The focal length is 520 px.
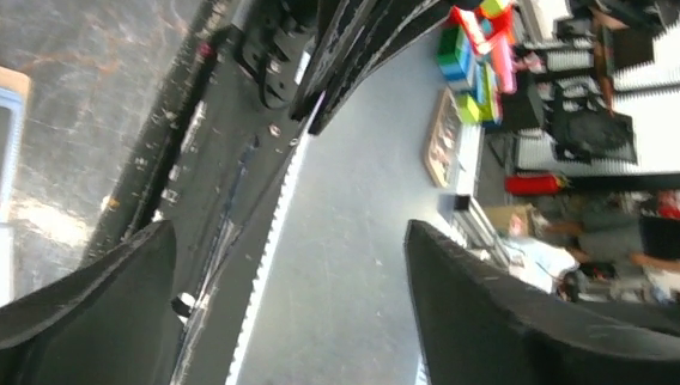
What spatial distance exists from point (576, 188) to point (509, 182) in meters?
0.556

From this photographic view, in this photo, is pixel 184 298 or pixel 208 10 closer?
pixel 184 298

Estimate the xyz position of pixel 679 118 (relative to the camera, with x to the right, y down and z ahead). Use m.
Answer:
(2.445, -0.538, 3.922)

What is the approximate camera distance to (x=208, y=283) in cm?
37.8

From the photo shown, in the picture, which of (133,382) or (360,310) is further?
(360,310)

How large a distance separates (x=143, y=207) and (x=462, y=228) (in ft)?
1.983

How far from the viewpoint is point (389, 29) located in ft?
0.473

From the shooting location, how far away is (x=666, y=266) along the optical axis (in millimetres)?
3935

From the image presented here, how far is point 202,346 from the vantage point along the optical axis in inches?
14.57

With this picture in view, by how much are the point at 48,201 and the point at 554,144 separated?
380.0 centimetres

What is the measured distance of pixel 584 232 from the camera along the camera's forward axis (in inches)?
163.65

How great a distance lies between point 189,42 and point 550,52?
3980mm

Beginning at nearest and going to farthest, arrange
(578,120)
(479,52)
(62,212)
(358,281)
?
1. (62,212)
2. (358,281)
3. (479,52)
4. (578,120)

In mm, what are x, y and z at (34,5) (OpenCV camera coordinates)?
(-172, -105, 271)

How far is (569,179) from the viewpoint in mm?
3893

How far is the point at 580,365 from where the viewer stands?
0.195ft

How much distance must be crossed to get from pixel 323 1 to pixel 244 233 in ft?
0.863

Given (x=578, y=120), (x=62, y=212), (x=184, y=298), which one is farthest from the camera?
(x=578, y=120)

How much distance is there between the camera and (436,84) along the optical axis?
78.5 cm

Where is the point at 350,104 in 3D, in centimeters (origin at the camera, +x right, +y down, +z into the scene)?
(1.0, -9.6, 56.7)

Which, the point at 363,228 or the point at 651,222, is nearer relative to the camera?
the point at 363,228

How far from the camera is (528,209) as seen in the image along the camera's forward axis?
3.673m

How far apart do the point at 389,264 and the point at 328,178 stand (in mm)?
163
